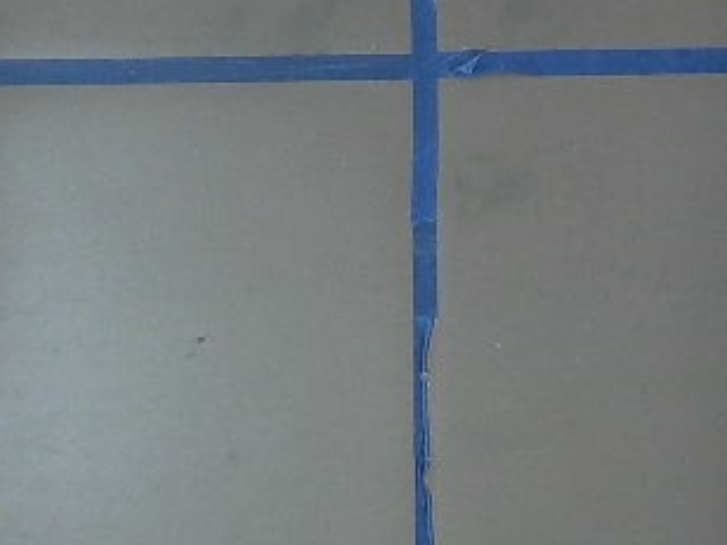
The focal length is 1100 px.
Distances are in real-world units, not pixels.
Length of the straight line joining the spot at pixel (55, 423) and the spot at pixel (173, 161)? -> 0.122 meters
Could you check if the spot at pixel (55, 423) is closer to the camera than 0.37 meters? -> No
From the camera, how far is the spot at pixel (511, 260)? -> 0.448 meters
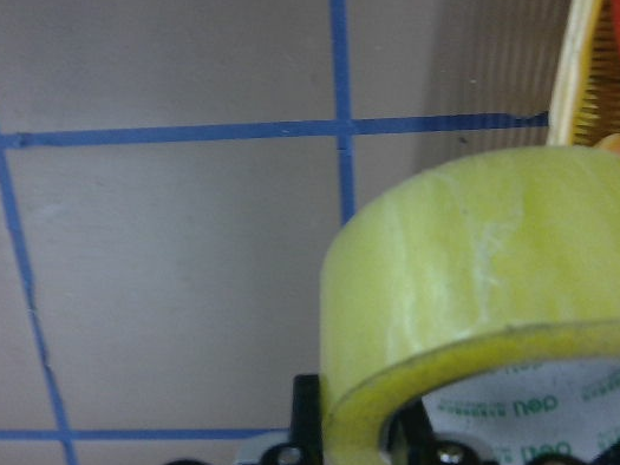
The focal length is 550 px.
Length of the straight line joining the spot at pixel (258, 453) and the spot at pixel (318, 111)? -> 0.264 meters
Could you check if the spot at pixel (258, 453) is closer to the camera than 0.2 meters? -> Yes
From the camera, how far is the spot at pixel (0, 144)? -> 0.375 meters
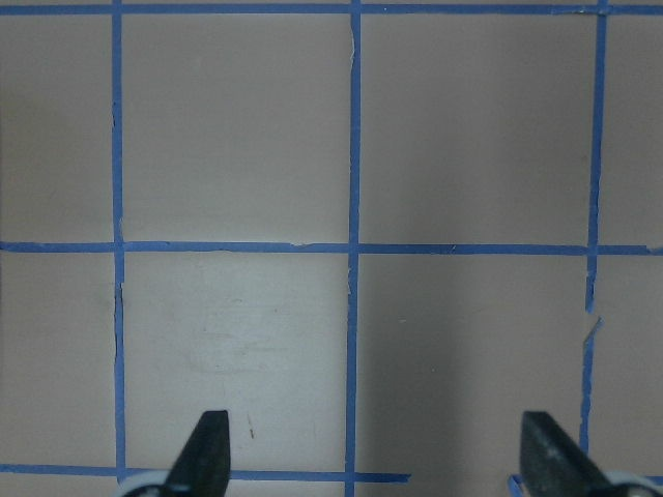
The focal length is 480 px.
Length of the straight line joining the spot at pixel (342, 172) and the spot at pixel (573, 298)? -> 0.268 meters
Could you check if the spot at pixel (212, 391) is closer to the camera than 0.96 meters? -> Yes
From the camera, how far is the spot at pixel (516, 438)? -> 0.497 meters
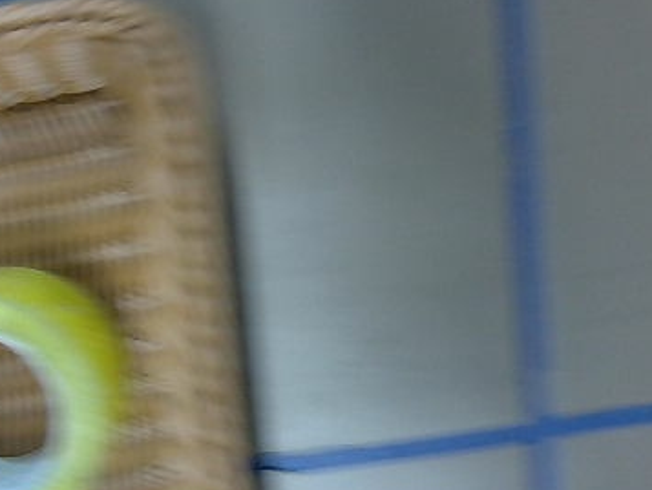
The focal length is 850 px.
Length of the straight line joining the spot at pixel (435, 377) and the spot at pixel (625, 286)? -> 0.101 meters
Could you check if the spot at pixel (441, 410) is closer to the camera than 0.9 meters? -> Yes
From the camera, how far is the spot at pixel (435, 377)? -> 0.424 meters
